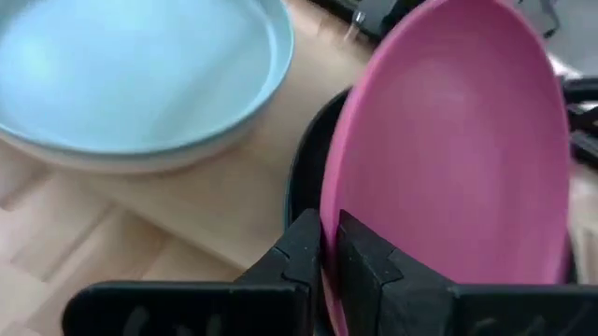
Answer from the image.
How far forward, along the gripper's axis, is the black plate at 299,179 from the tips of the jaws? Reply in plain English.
The black plate at 299,179: 2.1 inches.
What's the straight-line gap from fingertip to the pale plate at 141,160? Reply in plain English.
The gap is 3.9 inches.
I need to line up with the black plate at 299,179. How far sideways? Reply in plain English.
0.4 inches left to line up with the black plate at 299,179.
